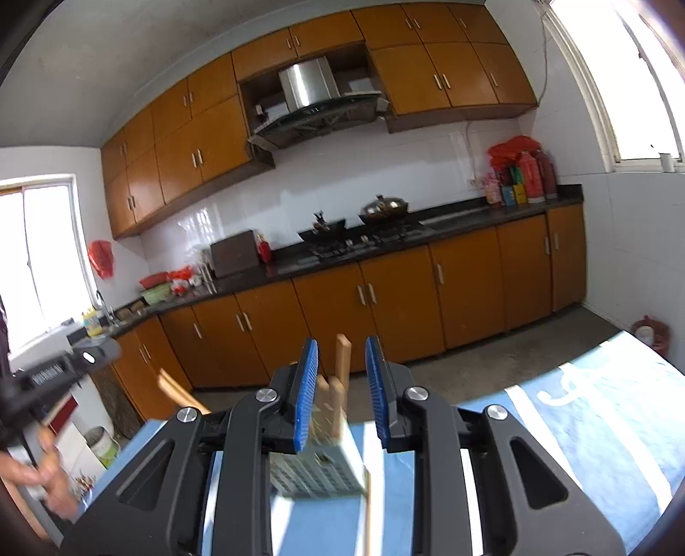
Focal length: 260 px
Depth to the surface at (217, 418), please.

approximately 7.1 cm

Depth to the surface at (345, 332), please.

approximately 146.1 cm

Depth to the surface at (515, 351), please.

approximately 125.0 cm

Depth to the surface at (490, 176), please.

approximately 158.1 cm

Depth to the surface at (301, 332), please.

approximately 148.6 cm

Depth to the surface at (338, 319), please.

approximately 144.3 cm

